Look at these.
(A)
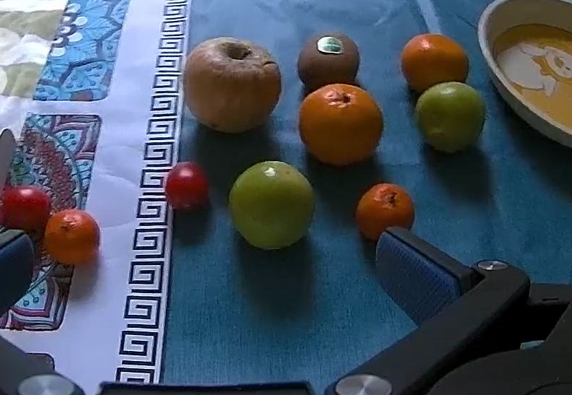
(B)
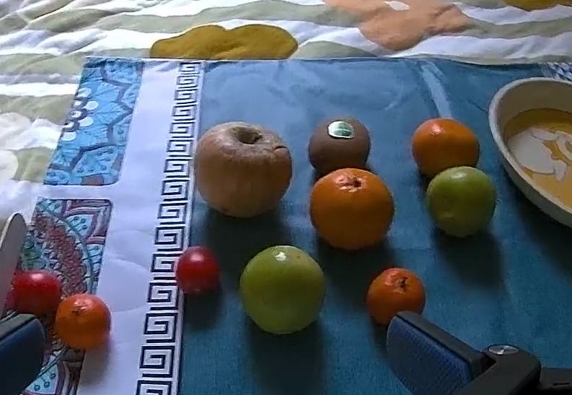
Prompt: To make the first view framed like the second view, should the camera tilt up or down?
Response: up

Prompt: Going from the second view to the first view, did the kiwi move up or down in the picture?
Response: up

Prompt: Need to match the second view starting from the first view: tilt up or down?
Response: up

